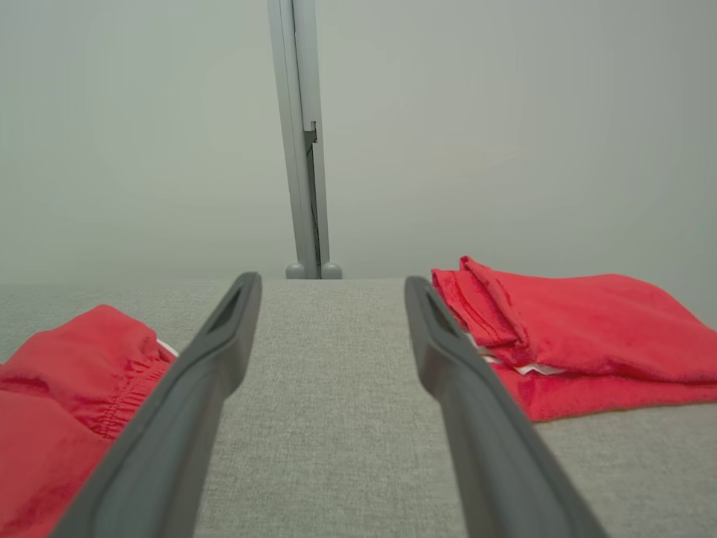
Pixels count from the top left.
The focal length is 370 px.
3.4 inches — is the point at 225,483 closer than that to the camera? True or false?
=> false
Give me the depth of the point at 594,85. (in inches) Number only.
=> 21.7
How far does the point at 121,246 lie from the point of view of this shot in inches? Number only.
=> 27.6
What distance is there between the point at 665,97 and the point at 543,260 in inches? Number only.
=> 12.0
Distance from camera: which is greater, the point at 543,260 or the point at 210,80?
=> point at 543,260
Estimate the distance that separates the point at 594,85 and the point at 121,246. (in inches) Number only.
=> 34.5
